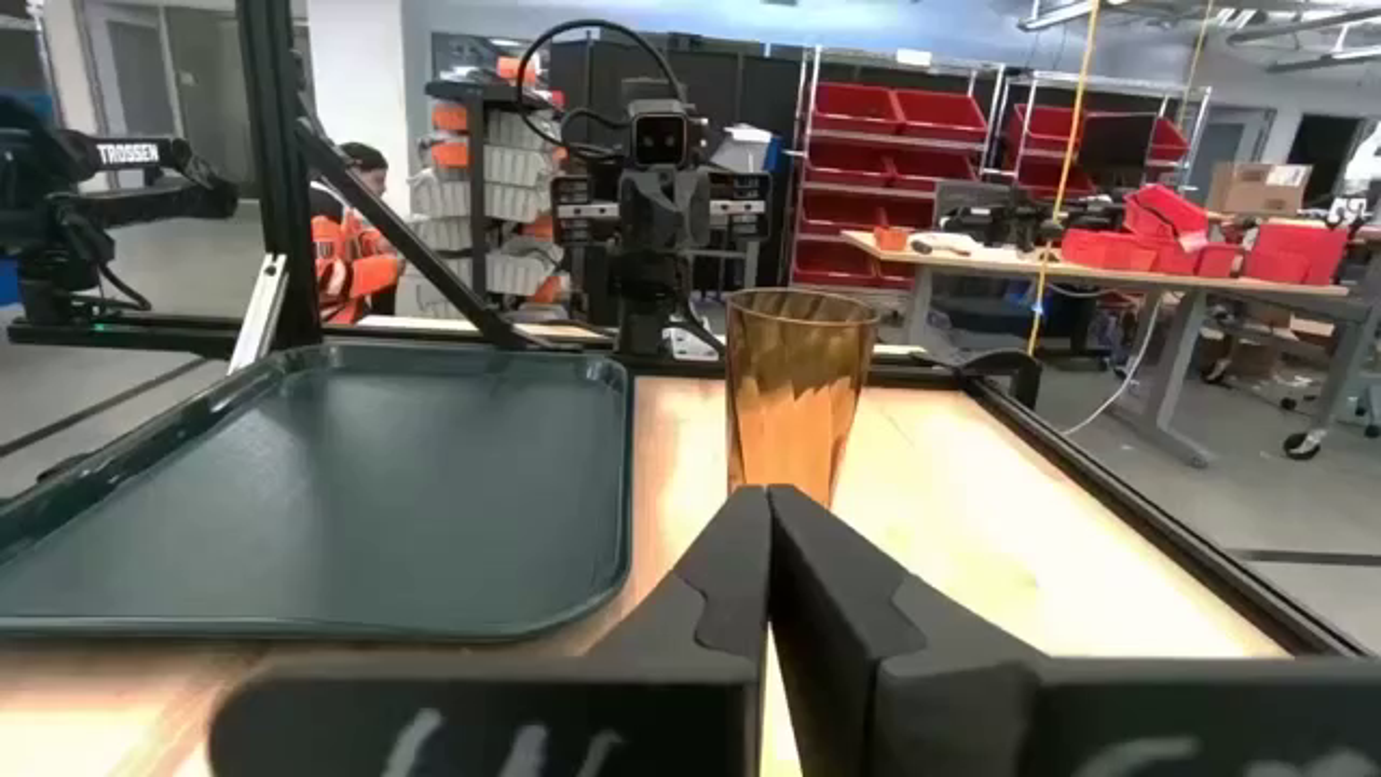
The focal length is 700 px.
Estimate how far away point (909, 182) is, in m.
3.947
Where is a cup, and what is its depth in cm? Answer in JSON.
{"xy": [799, 400], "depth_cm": 38.5}
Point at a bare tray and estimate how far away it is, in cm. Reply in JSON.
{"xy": [326, 486], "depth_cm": 47.6}
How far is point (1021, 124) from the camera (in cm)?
388.2
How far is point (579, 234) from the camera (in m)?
0.575
